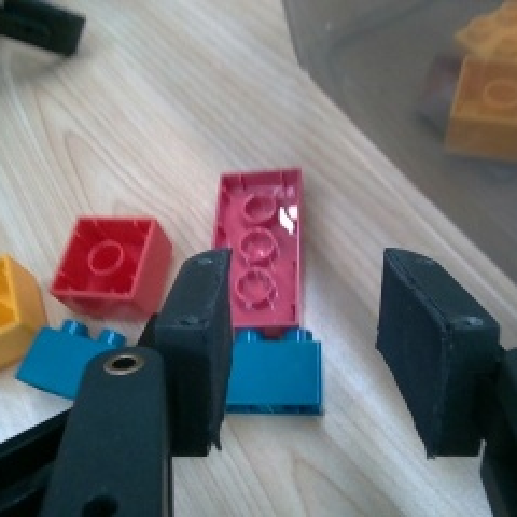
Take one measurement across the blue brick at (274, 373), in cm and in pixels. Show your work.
Physical span ≈ 2.1 cm
Edges: (274, 341), (274, 412)
Span in the image = 412 − 341 = 71 px
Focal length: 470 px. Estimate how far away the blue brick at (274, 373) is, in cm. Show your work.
Depth = focal length × physical span / span in the image = 470 × 2.1 / 71 = 13.9 cm
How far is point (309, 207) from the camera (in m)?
0.18
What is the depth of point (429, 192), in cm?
17.8
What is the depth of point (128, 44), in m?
0.26
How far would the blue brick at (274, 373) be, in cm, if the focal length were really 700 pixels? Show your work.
Depth = focal length × physical span / span in the image = 700 × 2.1 / 71 = 20.7 cm
